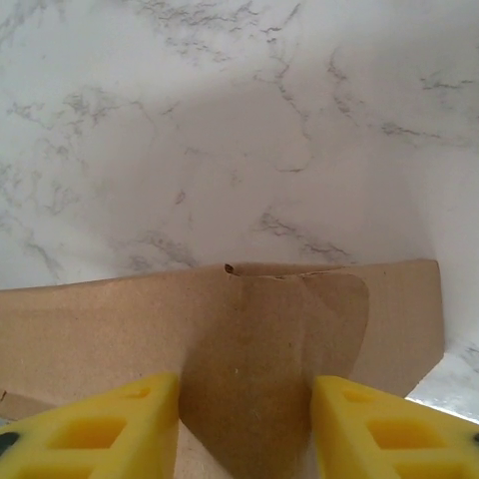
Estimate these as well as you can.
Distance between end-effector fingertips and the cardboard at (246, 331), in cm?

2.0 cm, roughly.

